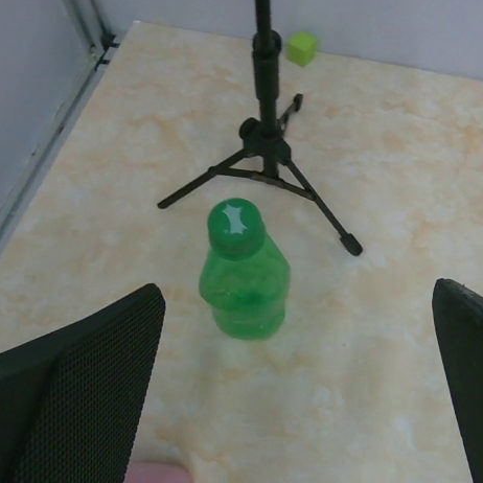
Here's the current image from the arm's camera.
Q1. Looking at the image, how far left or right of the fingertips is the black tripod? Roughly is fine. Tell me briefly.
A1. About 3 cm to the left, I think.

Q2. Which is closer to the gripper's fingertips, the green bottle or the dark green cap? Tell me briefly.
A2. It's the dark green cap.

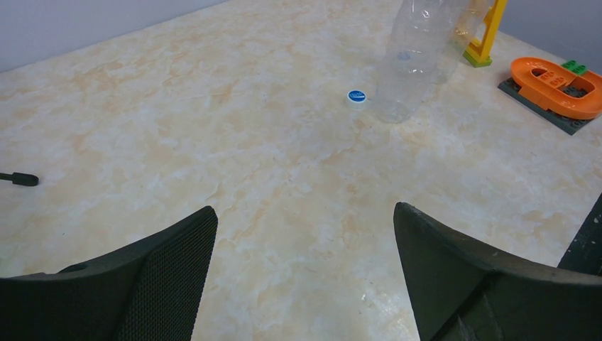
Q3. Looking at the image, how far left or right of the fingertips is the bottle at x=427, y=17? Roughly is fine. Tell me briefly.
A3. About 13 cm to the right, I think.

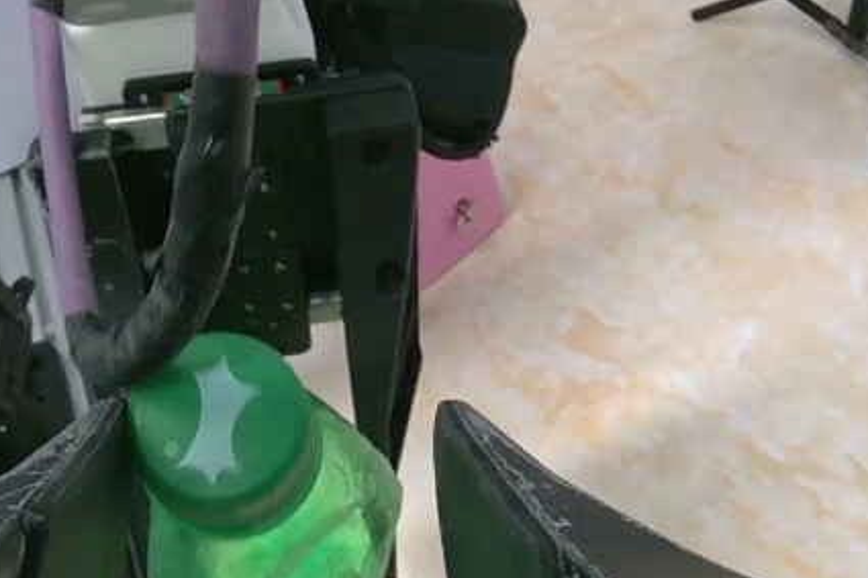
Q4. Looking at the image, how far left or right of the fingertips is the dark green cap? Roughly is fine. Tell me briefly.
A4. About 1 cm to the left, I think.

